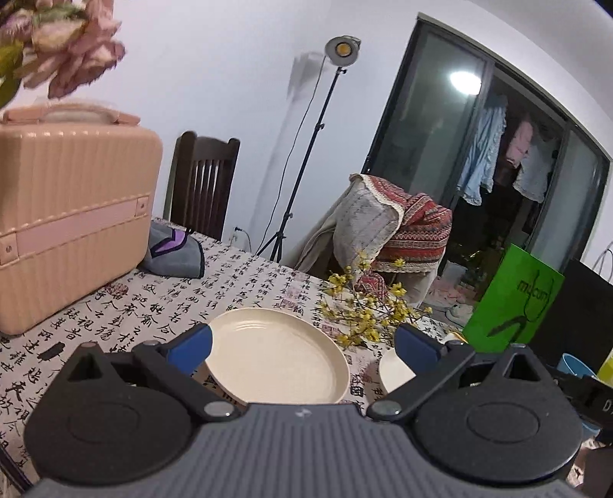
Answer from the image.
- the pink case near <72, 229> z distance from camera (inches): 10.2
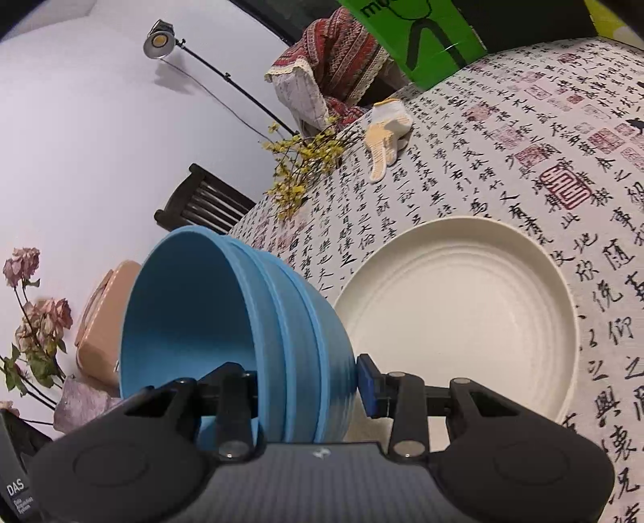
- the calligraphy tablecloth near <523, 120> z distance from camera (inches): 10.2
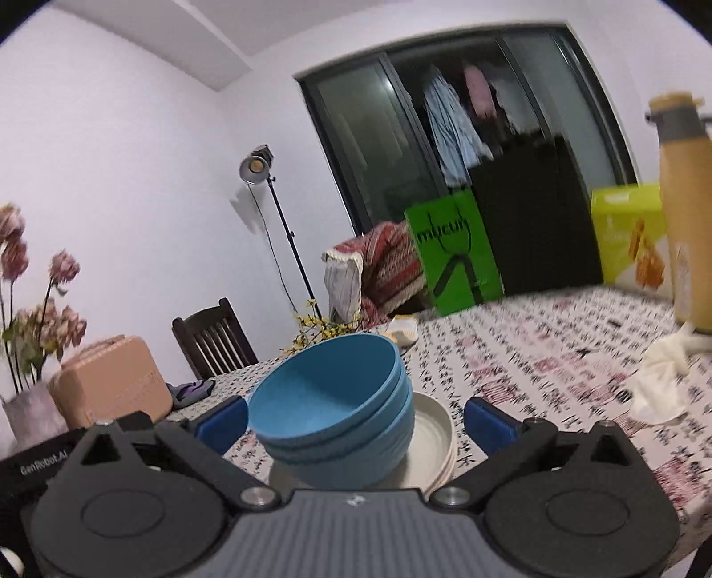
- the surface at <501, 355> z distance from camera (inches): 19.1
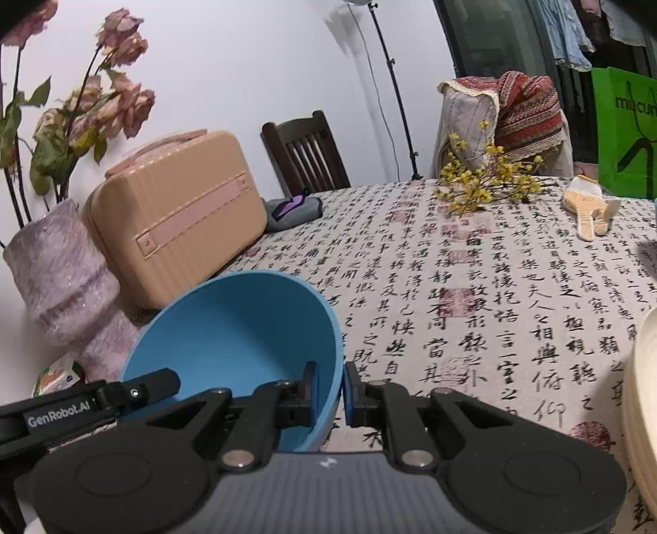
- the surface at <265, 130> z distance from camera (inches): 32.4
